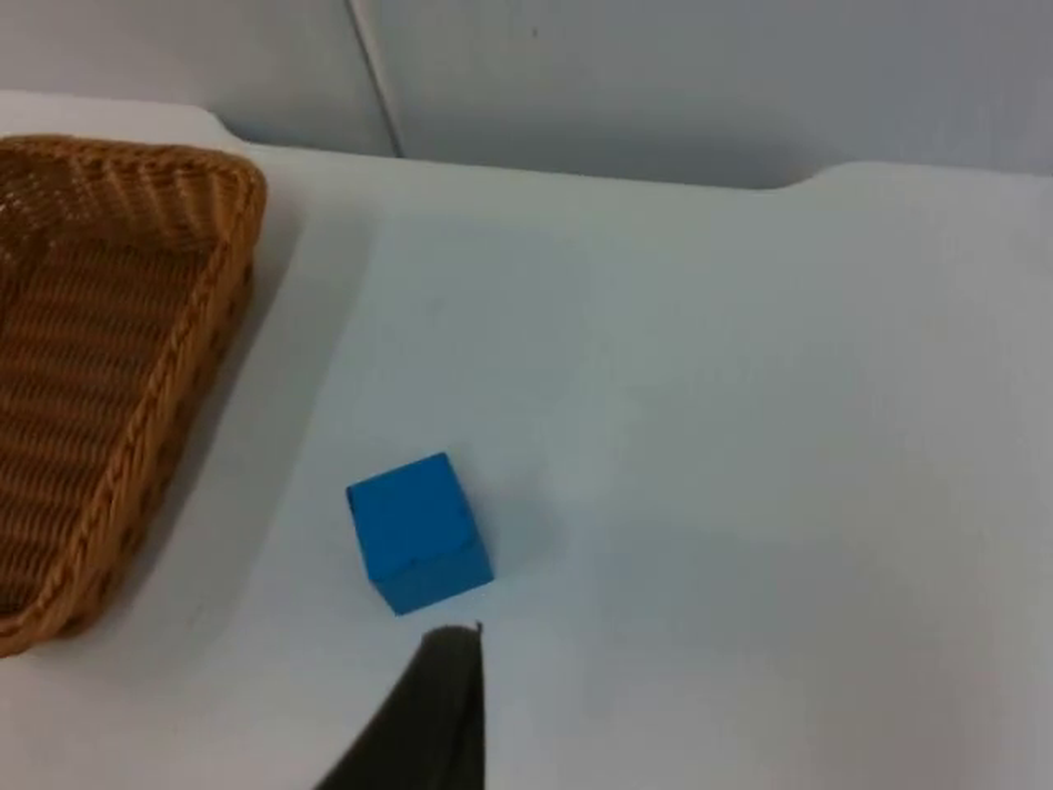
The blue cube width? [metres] 0.050 metres.
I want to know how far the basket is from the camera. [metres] 0.610 metres.
